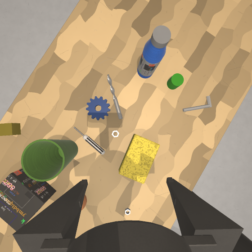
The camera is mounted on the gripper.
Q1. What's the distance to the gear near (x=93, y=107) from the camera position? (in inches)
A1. 13.3 in

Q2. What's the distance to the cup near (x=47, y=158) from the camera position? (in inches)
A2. 11.4 in

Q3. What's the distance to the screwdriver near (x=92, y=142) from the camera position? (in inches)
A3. 13.1 in

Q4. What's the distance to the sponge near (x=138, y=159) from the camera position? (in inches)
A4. 12.7 in

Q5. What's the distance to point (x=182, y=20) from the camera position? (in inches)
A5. 14.4 in

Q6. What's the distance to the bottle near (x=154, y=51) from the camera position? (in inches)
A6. 9.6 in

